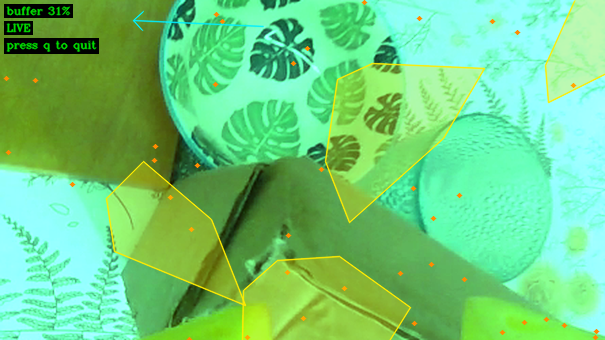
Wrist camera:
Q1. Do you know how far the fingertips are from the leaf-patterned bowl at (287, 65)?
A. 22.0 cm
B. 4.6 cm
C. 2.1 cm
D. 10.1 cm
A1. A

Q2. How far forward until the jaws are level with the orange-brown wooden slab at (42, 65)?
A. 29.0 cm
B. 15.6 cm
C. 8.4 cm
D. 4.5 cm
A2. B

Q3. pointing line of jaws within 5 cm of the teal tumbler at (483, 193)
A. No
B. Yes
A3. A

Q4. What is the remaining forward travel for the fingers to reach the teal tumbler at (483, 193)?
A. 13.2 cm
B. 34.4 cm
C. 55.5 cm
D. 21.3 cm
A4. A

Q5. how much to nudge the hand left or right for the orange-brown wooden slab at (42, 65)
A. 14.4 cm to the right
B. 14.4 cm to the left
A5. B

